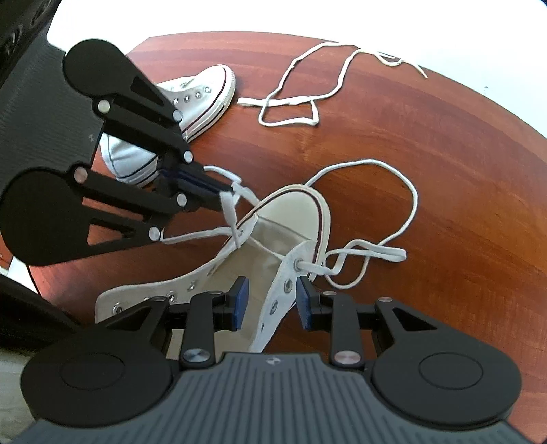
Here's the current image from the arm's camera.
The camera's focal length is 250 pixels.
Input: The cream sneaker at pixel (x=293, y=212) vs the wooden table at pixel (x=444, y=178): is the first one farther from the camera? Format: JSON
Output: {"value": false}
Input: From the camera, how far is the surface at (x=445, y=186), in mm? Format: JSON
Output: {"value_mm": 271}
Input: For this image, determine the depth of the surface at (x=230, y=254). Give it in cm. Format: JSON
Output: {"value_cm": 21.7}
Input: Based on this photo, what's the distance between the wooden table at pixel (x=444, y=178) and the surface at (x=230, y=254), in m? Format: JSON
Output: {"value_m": 0.281}
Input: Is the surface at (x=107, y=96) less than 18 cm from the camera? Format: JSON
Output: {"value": true}
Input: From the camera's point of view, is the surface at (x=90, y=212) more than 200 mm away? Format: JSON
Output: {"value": false}
